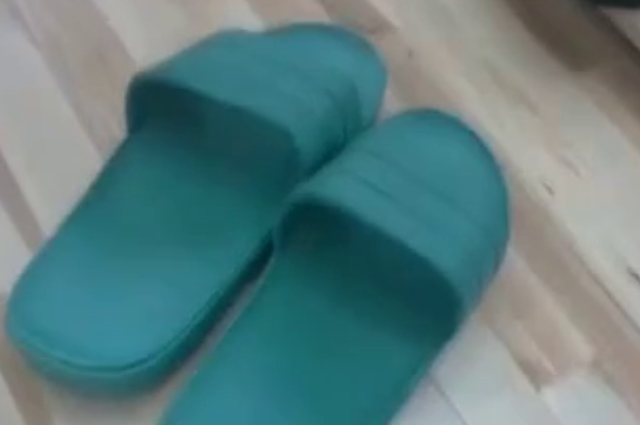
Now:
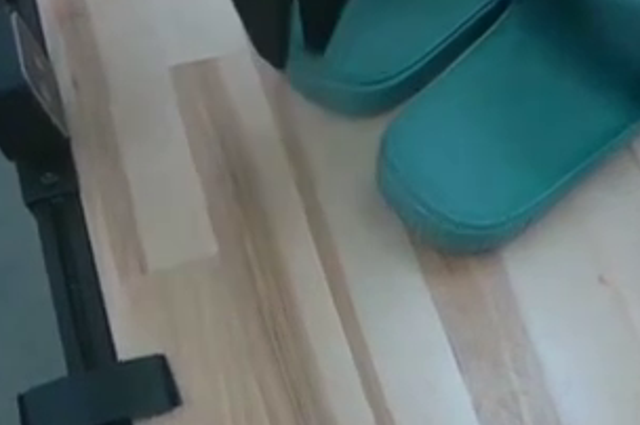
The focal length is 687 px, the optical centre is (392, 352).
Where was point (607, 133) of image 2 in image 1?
[399, 376]
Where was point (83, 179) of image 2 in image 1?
out of view
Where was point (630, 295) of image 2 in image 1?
out of view
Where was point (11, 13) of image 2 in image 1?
out of view
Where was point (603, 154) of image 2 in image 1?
[399, 402]
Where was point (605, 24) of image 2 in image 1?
[375, 265]
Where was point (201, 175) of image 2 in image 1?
out of view
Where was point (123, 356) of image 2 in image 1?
out of view
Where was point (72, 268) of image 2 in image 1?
out of view
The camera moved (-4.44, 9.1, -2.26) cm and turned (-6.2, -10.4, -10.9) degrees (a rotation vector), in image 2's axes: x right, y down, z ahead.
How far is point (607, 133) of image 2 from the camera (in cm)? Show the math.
In image 1: (399, 376)
Lens distortion: small
Corrected for the turn = (399, 376) rotated by (6.2, 10.4, 10.9) degrees = (527, 315)
Disparity in y = 315 - 133 = 182 px
Pixels from centre = 315 - 352 = -37 px
Depth = (focal length × move down - pixels from centre × move ahead) / disparity = (687 × 9.1 - (-37) × (-2.26)) / 182 = (6251.7 - 83.62) / 182 = 6168.08 / 182 = 33.9 cm
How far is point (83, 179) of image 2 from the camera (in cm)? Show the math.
In image 1: out of view, so can't triangulate
Estimated depth ≈ 32.7 cm
